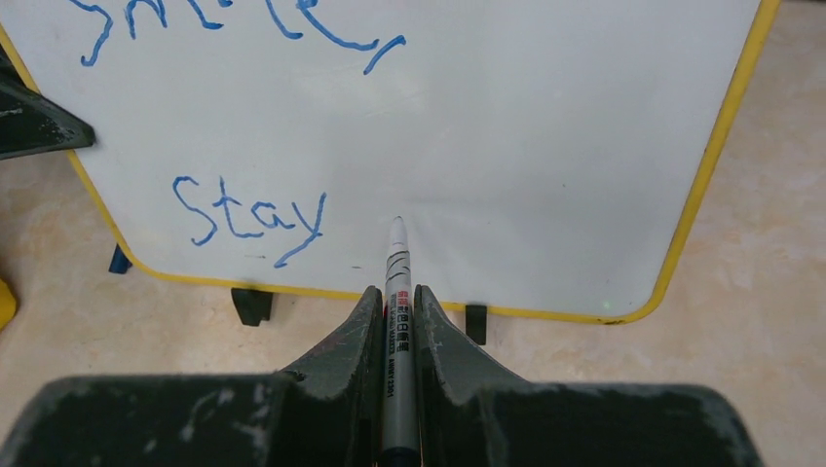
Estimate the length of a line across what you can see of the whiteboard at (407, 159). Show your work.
Real span ≈ 34.6 cm
Edge pixels: (77, 159), (702, 159)
Apparent span = 702 - 77 = 625 px
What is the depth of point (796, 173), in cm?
29.2
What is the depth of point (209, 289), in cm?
32.3
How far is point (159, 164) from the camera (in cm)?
25.0
